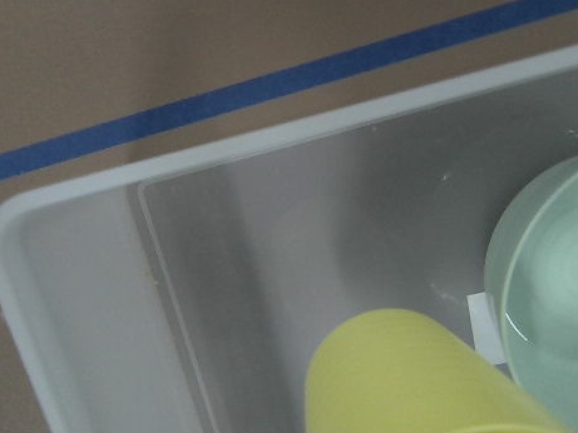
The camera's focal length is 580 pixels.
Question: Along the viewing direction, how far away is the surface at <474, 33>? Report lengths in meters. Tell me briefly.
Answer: The range from the camera to the surface at <474, 33> is 0.233 metres.

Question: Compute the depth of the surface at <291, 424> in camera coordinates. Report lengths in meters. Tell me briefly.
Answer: The surface at <291, 424> appears at a camera distance of 0.265 metres.

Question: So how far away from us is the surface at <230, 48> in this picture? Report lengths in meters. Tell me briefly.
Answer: The depth of the surface at <230, 48> is 0.228 metres.

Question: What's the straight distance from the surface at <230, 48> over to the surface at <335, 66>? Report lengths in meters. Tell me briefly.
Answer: Measured in 3D, the distance from the surface at <230, 48> to the surface at <335, 66> is 0.043 metres.

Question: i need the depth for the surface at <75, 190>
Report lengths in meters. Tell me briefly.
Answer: The distance between the lens and the surface at <75, 190> is 0.135 metres.

